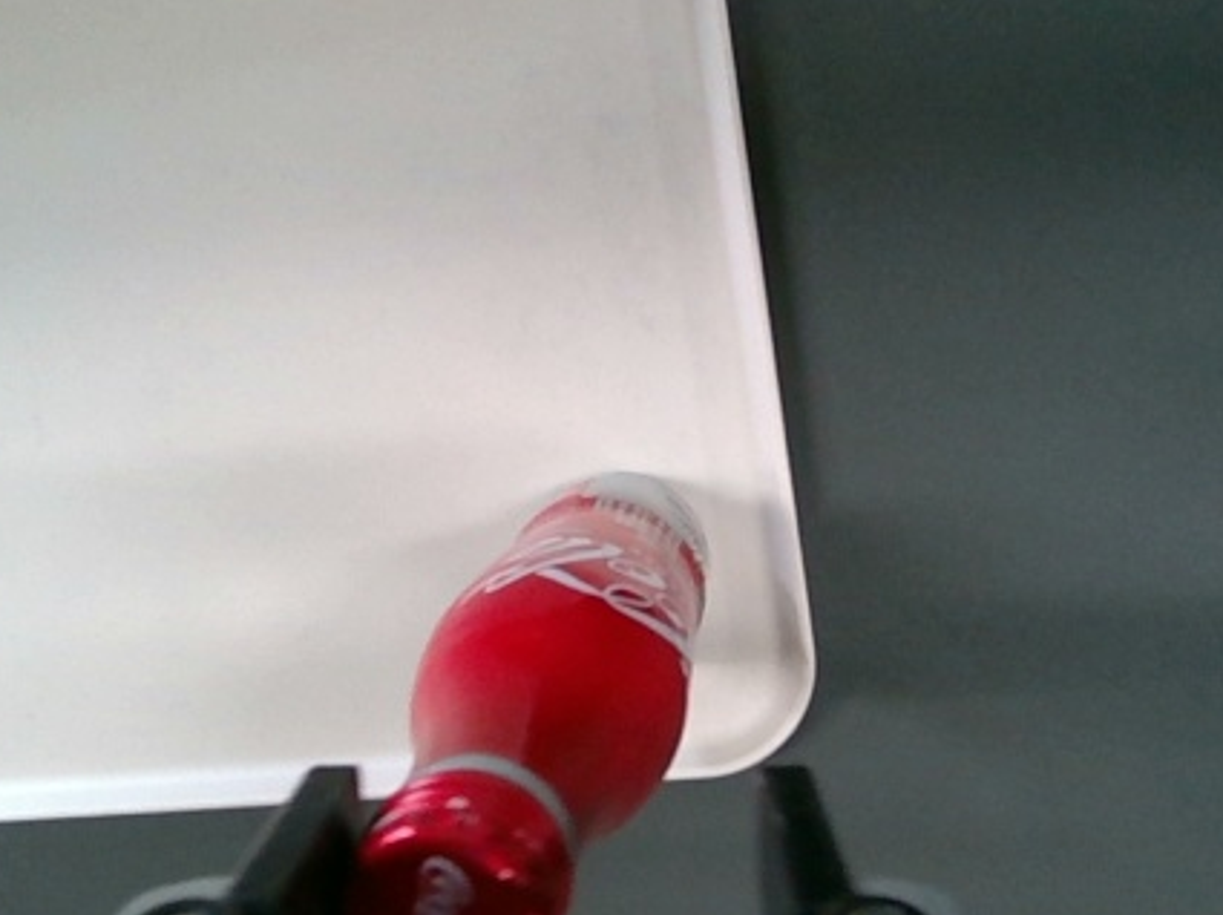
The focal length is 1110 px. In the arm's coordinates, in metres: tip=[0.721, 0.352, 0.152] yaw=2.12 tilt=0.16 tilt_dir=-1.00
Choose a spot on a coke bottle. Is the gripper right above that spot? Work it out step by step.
Coke bottle: pixel (559, 677)
Where the gripper would land: (545, 816)
Gap right in the picture ≈ -0.001 m
Gap up in the picture ≈ 0.014 m
Picture right, in the arm's axes = (cos(yaw), sin(yaw)) = (cos(2.12), sin(2.12)) = (-0.522, 0.853)
Picture up, in the arm's axes = (-sin(yaw), cos(yaw)) = (-0.853, -0.522)
Move = gap right × picture right + gap up × picture up = -0.001 × (-0.522, 0.853) + 0.014 × (-0.853, -0.522) = (-0.011, -0.008) m
New position = tip + move = (0.721, 0.352) + (-0.011, -0.008) = (0.710, 0.344) m
Length of the move = √((-0.011)² + (-0.008)²) = 0.014 m
Lined up (within 0.02 m)? 0.014 < 0.02, so yes
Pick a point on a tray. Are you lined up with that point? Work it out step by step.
Tray: pixel (199, 320)
Where the gripper would land: (545, 816)
Gap right in the picture ≈ -0.139 m
Gap up in the picture ≈ 0.066 m
Picture right, in the arm's axes = (cos(yaw), sin(yaw)) = (cos(2.12), sin(2.12)) = (-0.522, 0.853)
Picture up, in the arm's axes = (-sin(yaw), cos(yaw)) = (-0.853, -0.522)
Move = gap right × picture right + gap up × picture up = -0.139 × (-0.522, 0.853) + 0.066 × (-0.853, -0.522) = (0.016, -0.153) m
New position = tip + move = (0.721, 0.352) + (0.016, -0.153) = (0.737, 0.199) m
Length of the move = √(0.016² + (-0.153)²) = 0.154 m
Lined up (within 0.02 m)? 0.154 ≥ 0.02, so no
